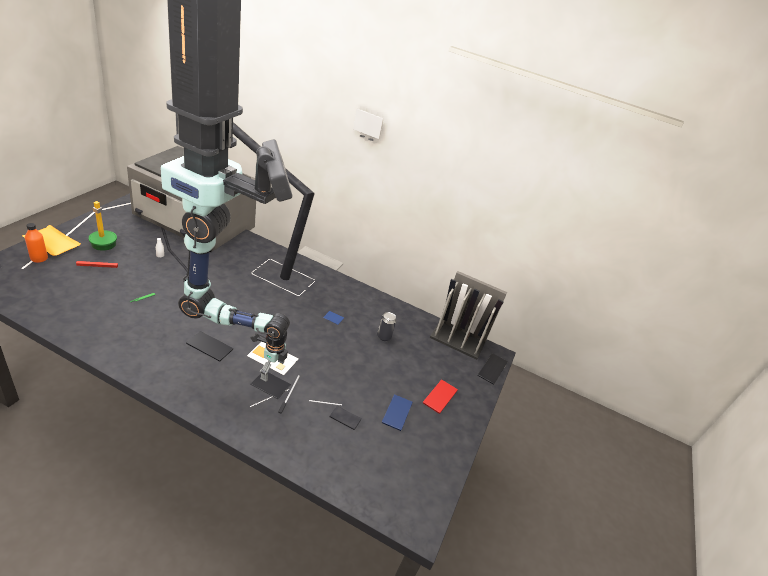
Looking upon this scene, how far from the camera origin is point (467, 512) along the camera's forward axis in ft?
8.83

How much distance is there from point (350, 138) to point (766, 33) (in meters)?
2.13

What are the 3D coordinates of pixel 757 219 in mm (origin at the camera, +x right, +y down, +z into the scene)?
(1831, -336, 2569)

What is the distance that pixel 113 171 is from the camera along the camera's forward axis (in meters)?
4.39

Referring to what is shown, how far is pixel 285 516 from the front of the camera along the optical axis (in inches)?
97.94

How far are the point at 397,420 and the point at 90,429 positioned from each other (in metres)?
1.66

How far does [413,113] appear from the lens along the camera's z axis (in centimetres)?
304.5

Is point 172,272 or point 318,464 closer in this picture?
point 318,464

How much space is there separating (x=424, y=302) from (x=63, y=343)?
227.0 cm

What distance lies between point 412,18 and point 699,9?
4.394 feet

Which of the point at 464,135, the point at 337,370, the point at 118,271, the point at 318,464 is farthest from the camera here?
the point at 464,135

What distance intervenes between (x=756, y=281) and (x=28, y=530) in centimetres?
362.8

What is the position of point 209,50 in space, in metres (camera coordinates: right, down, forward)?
(-0.423, -0.575, 1.270)

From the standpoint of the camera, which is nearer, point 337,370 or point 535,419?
point 337,370

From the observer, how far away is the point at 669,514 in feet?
9.59

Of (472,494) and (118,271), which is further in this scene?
(472,494)

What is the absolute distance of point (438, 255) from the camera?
3457 millimetres

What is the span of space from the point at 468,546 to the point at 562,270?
1623mm

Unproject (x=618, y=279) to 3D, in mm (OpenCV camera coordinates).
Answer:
(1350, -49, 3018)

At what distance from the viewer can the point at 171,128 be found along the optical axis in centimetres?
389.9

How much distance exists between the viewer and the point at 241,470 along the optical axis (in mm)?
2626

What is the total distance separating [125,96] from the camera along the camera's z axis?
393.5 cm

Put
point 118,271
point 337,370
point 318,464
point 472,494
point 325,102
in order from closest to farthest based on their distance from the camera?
1. point 318,464
2. point 337,370
3. point 118,271
4. point 472,494
5. point 325,102
